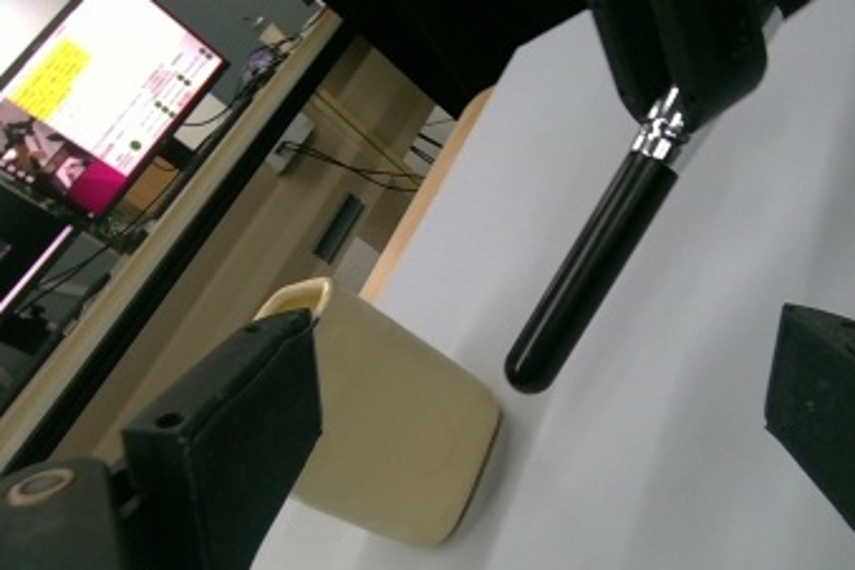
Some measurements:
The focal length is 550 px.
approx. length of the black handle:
0.078 m
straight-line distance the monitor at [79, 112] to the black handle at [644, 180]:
1.770 m
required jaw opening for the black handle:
0.015 m
